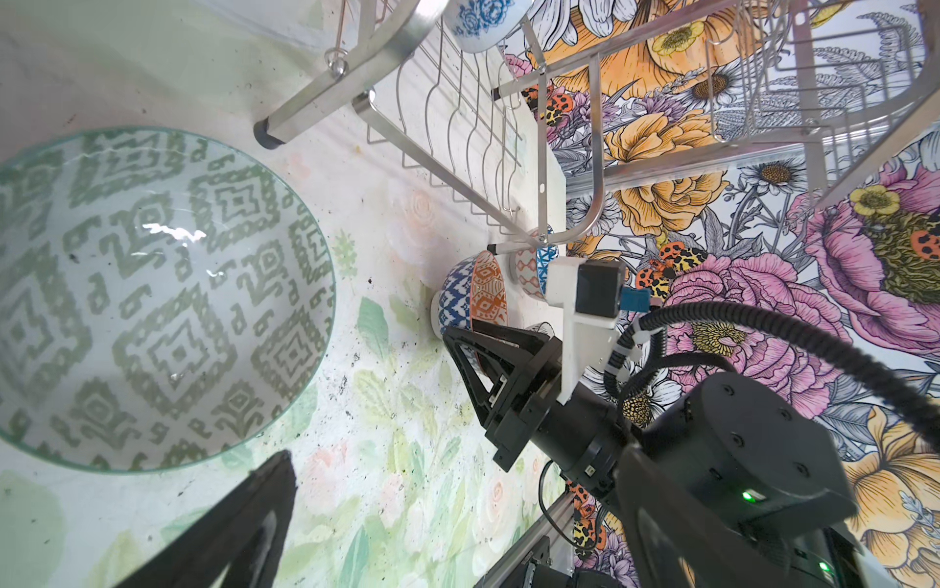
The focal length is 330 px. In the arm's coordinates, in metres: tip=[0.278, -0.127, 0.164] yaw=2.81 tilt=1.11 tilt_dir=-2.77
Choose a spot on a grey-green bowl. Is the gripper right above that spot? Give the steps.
Grey-green bowl: at (152, 295)
Going straight down, the gripper lands at: (268, 426)
Gap right in the picture ≈ -0.032 m
Gap up in the picture ≈ 0.054 m
Picture right, in the arm's axes = (cos(yaw), sin(yaw)) = (cos(2.81), sin(2.81)) = (-0.946, 0.326)
Picture up, in the arm's axes = (-sin(yaw), cos(yaw)) = (-0.326, -0.946)
Move = gap right * picture right + gap up * picture up = -0.032 * (-0.946, 0.326) + 0.054 * (-0.326, -0.946) = (0.013, -0.062) m
Goal = tip + move = (0.278, -0.127) + (0.013, -0.062) = (0.291, -0.189) m
Length of the move = sqrt(0.013^2 + (-0.062)^2) = 0.063 m
Lined up (within 0.02 m)? 0.063 >= 0.02, so no
